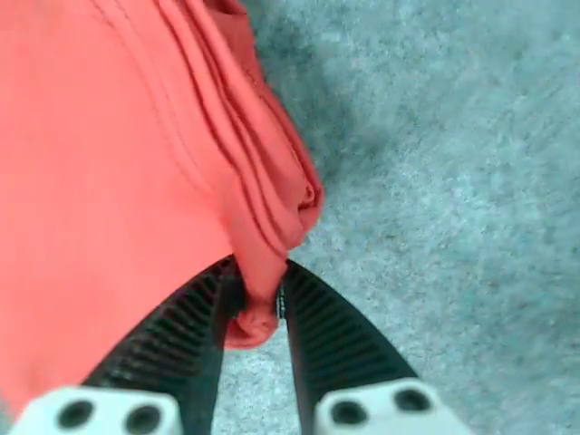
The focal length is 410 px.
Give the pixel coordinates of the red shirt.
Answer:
(119, 163)

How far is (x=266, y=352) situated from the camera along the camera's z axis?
7.07 inches

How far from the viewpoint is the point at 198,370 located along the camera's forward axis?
0.09 m

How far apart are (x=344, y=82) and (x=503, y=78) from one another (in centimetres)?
5.1

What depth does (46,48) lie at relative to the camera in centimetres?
13.2

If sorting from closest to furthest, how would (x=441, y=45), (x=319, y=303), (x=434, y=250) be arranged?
(x=319, y=303)
(x=441, y=45)
(x=434, y=250)

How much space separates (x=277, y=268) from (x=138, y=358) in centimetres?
5.0

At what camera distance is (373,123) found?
141 millimetres

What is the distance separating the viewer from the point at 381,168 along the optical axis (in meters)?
0.15

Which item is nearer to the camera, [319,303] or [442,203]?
[319,303]

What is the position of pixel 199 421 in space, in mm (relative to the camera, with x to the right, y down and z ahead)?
(-18, 43, 85)

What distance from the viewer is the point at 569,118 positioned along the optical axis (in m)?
0.14

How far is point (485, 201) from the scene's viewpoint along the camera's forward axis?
0.15 meters

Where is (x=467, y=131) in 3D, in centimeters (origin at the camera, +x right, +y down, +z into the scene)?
(6.1, -2.7, 14.0)

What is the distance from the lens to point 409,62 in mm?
133

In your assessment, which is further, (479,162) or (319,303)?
(479,162)

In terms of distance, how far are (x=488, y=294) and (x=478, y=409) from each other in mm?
61

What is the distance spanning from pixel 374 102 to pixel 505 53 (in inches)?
1.67
